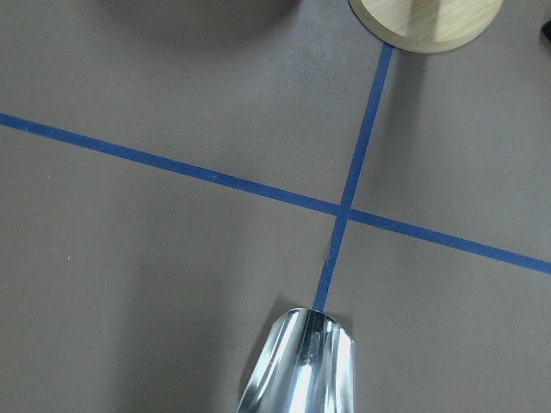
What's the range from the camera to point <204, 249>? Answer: 34.5 cm
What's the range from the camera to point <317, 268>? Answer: 34.7 cm
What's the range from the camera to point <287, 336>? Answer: 32.8 cm
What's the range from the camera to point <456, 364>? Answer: 34.6 cm
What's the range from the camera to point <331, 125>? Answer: 35.4 cm
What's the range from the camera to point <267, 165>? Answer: 35.0 cm
